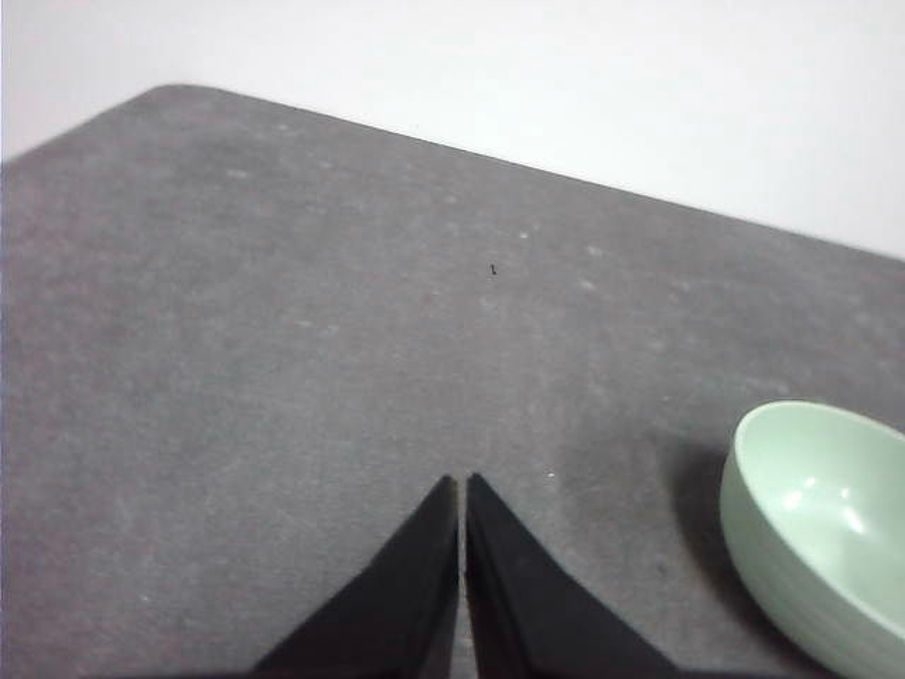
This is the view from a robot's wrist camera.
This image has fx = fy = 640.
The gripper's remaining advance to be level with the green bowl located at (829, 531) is 0.152 meters.
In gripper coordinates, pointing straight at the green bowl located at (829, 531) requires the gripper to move down.
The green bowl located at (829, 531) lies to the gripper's right.
